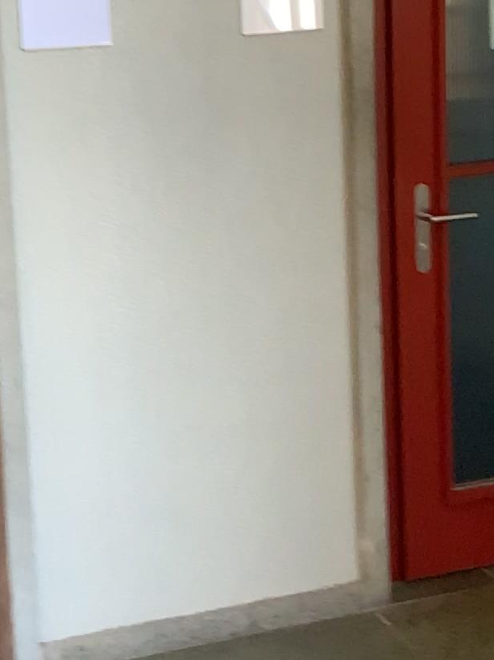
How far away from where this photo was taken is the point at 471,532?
12.1ft

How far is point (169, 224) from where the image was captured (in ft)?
10.1

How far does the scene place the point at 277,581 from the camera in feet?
11.2

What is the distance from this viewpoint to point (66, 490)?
10.3ft

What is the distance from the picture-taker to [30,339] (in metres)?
3.01

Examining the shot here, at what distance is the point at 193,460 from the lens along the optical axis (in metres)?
3.25

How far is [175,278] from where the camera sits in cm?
312

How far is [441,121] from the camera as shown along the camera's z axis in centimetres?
337

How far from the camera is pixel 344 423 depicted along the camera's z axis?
11.2 feet
